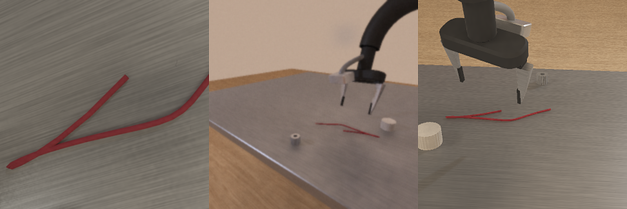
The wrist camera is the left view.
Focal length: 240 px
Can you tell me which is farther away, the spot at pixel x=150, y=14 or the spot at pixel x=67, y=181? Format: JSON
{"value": "spot at pixel x=67, y=181"}
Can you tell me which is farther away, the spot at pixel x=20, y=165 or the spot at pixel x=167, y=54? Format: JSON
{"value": "spot at pixel x=20, y=165"}
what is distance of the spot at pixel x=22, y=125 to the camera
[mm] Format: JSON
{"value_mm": 170}
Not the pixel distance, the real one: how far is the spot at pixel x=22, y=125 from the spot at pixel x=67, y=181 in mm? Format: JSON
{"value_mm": 49}
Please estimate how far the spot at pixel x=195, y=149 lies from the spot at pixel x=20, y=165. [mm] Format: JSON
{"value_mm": 118}
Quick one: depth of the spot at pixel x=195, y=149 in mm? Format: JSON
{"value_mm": 151}
